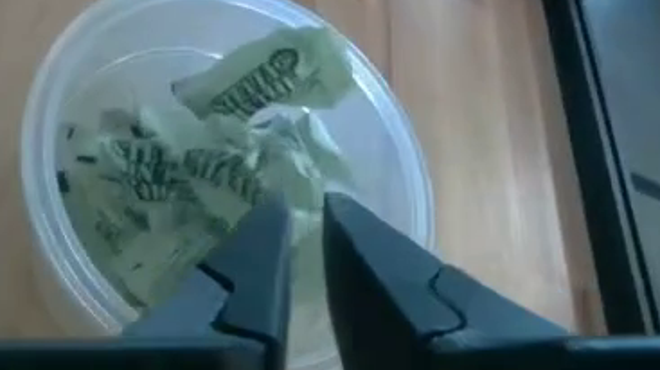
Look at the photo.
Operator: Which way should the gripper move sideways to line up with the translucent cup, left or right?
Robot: Left
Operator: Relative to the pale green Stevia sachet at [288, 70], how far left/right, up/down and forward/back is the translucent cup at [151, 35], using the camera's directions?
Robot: Left 37 mm; up 9 mm; back 7 mm
